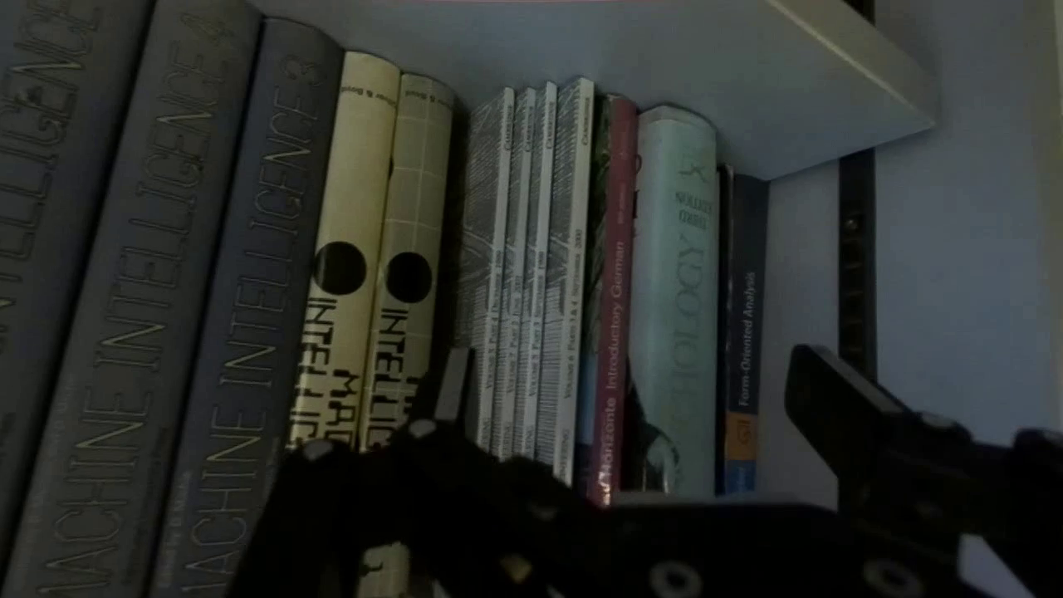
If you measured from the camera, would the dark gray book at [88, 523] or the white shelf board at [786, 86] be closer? the dark gray book
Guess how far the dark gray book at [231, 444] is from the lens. 22.1 centimeters
